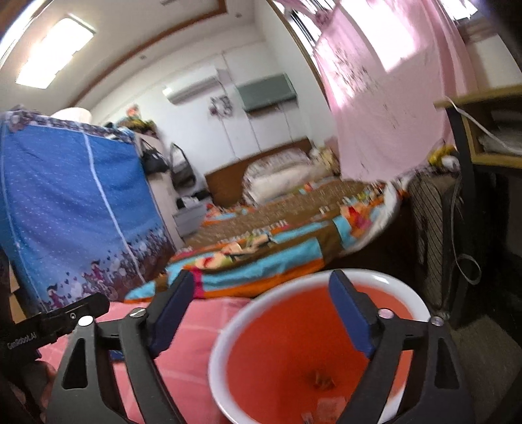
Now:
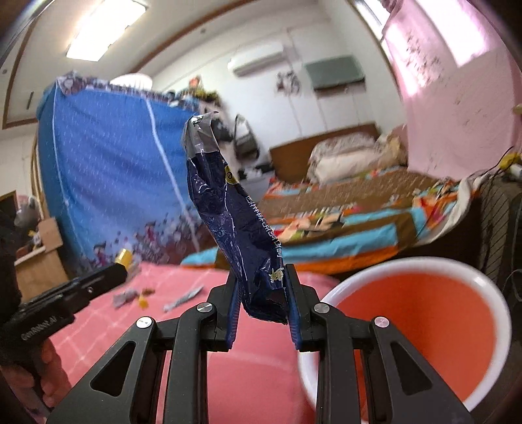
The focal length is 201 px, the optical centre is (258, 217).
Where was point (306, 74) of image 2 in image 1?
[239, 96]
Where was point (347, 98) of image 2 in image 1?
[279, 116]
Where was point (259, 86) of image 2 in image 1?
[193, 112]
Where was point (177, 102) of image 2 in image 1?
[113, 135]
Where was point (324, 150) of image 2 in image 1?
[257, 170]
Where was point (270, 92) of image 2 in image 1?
[204, 117]
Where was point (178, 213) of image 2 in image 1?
[120, 249]
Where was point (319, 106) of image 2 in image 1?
[252, 127]
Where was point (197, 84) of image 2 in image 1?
[134, 114]
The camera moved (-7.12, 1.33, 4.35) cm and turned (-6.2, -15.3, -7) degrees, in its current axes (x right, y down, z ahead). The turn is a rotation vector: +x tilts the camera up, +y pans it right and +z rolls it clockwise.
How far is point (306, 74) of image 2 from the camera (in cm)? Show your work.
Match in image 1: (239, 96)
Lens distortion: too large to triangulate
Depth by eye ≈ 209.8 cm
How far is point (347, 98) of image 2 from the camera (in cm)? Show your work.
Match in image 1: (279, 116)
Lens distortion: too large to triangulate
Depth by eye ≈ 204.6 cm
